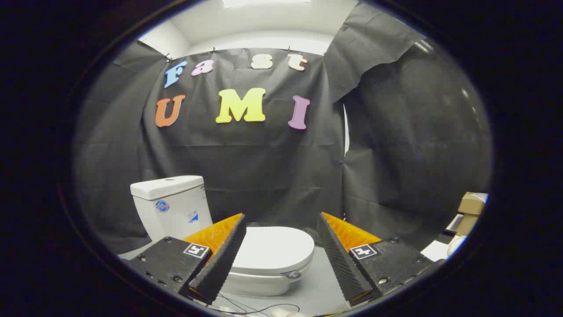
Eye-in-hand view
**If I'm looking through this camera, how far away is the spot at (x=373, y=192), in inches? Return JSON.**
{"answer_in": 31.1}

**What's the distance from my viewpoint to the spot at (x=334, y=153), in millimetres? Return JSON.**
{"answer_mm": 1152}

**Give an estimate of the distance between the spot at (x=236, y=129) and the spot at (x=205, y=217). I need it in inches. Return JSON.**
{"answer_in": 31.0}

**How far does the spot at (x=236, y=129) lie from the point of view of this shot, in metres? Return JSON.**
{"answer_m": 1.063}

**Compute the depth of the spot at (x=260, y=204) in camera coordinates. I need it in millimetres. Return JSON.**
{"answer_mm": 1158}

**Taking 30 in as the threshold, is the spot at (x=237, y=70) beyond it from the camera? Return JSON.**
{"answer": true}

